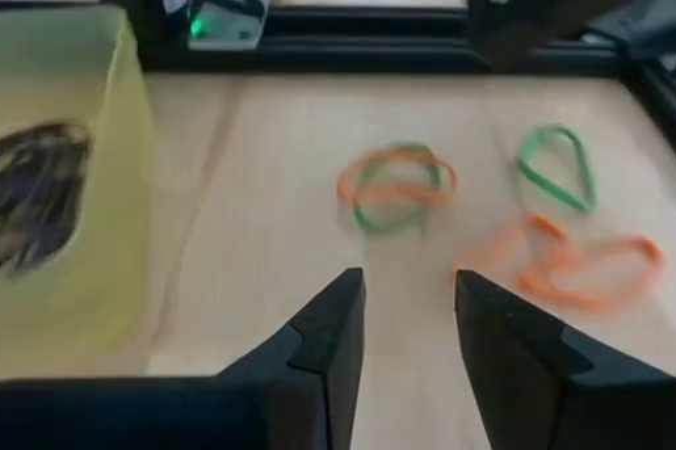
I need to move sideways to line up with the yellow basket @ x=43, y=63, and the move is 20.7 centimeters to the left.
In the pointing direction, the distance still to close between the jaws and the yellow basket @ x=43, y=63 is 17.3 centimeters.
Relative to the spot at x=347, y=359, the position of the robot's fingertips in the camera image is higher.
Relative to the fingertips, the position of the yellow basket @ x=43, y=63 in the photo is higher.
